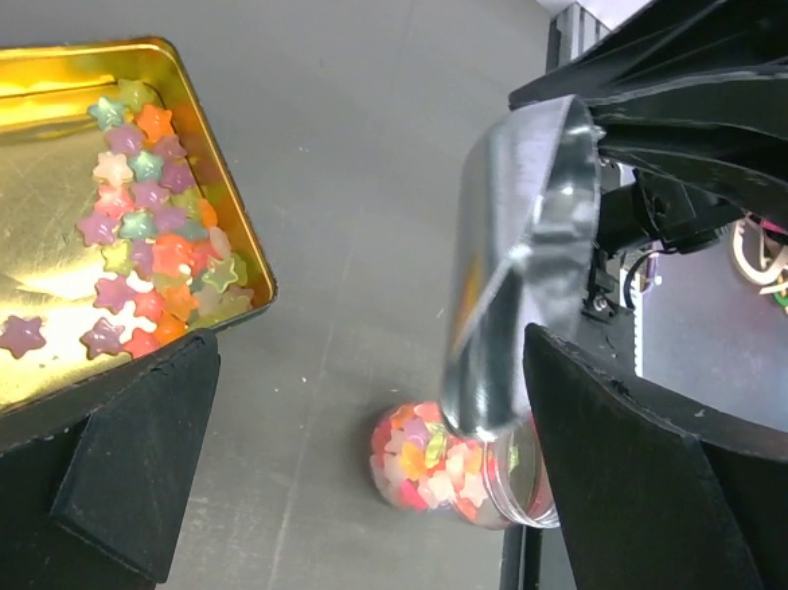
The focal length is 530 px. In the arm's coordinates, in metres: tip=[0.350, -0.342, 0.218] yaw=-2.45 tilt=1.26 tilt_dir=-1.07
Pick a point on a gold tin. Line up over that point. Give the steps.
Gold tin: pixel (12, 131)
Going straight down, the gripper lands at: (208, 400)
Offset right in the picture ≈ -0.125 m
Offset up in the picture ≈ 0.140 m
Picture right, in the arm's axes = (cos(yaw), sin(yaw)) = (cos(-2.45), sin(-2.45)) = (-0.770, -0.638)
Picture up, in the arm's axes = (-sin(yaw), cos(yaw)) = (0.638, -0.770)
Move = offset right * picture right + offset up * picture up = -0.125 * (-0.770, -0.638) + 0.140 * (0.638, -0.770) = (0.186, -0.028) m
New position = tip + move = (0.350, -0.342) + (0.186, -0.028) = (0.536, -0.370) m
Distance to move = sqrt(0.186^2 + (-0.028)^2) = 0.188 m
Already lined up (within 0.02 m)? 0.188 >= 0.02, so no
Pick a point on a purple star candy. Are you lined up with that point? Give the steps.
Purple star candy: pixel (22, 338)
Going straight down, the gripper lands at: (208, 400)
Offset right in the picture ≈ -0.100 m
Offset up in the picture ≈ 0.026 m
Picture right, in the arm's axes = (cos(yaw), sin(yaw)) = (cos(-2.45), sin(-2.45)) = (-0.770, -0.638)
Picture up, in the arm's axes = (-sin(yaw), cos(yaw)) = (0.638, -0.770)
Move = offset right * picture right + offset up * picture up = -0.100 * (-0.770, -0.638) + 0.026 * (0.638, -0.770) = (0.094, 0.044) m
New position = tip + move = (0.350, -0.342) + (0.094, 0.044) = (0.444, -0.298) m
Distance to move = sqrt(0.094^2 + 0.044^2) = 0.104 m
Lined up (within 0.02 m)? 0.104 >= 0.02, so no
